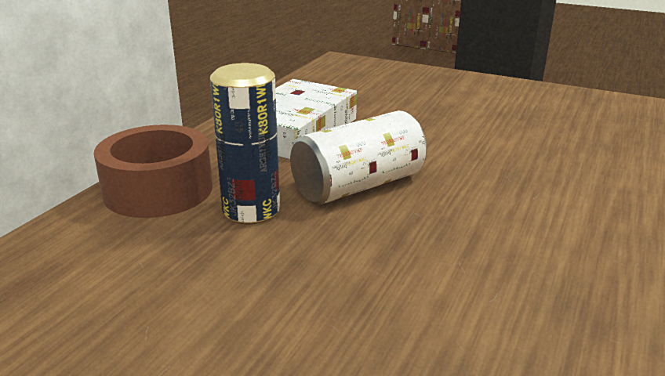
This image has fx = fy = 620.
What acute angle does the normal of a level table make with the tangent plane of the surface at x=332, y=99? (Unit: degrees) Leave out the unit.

89

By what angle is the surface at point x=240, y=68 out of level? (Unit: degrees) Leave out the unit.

0

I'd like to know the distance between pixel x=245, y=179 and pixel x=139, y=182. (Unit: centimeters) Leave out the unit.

10

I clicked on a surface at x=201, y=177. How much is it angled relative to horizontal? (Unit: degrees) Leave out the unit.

90

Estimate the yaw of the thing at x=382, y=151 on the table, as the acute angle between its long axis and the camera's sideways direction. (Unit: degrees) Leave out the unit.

34

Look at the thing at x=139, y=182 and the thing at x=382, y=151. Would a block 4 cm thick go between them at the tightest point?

Yes.

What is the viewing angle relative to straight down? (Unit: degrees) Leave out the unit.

62

